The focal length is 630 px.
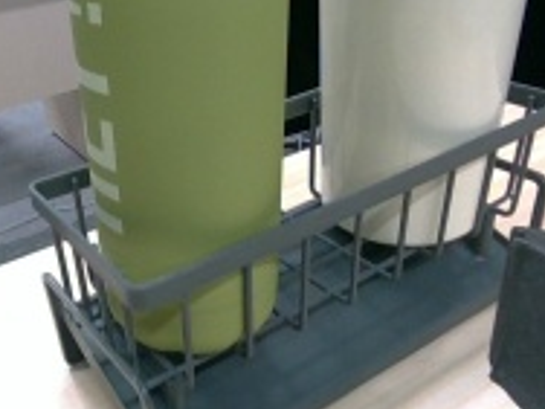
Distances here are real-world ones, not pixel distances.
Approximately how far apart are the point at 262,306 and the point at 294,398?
0.052m

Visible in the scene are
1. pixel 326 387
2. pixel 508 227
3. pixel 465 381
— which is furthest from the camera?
pixel 508 227

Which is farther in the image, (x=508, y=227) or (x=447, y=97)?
(x=508, y=227)

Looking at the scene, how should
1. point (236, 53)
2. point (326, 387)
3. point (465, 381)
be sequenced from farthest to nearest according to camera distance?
point (465, 381) → point (326, 387) → point (236, 53)

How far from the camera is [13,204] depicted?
170.4 cm

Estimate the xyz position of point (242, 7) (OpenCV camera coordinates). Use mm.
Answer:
(-9, -56, 179)

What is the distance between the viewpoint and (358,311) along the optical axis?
30.7 centimetres

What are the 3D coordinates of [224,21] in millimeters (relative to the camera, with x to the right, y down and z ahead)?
(-14, -52, 178)

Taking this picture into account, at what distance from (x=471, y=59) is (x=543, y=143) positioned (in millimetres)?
278

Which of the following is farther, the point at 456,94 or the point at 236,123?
the point at 456,94

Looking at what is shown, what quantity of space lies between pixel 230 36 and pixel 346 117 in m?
0.115

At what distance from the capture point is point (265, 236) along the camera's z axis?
0.215 meters

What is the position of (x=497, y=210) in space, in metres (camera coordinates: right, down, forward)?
(0.109, 0.003, 0.337)

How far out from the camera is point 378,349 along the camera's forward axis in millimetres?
295

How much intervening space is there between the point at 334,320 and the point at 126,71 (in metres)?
0.166

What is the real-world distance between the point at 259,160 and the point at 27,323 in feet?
0.629

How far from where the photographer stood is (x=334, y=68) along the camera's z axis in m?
0.283

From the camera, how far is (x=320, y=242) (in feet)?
1.084

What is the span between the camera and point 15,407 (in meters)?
0.275

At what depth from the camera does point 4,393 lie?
283 mm

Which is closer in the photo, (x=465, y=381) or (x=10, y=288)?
(x=465, y=381)

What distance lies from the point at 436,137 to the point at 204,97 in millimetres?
124

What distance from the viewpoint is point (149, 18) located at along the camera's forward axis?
174 mm
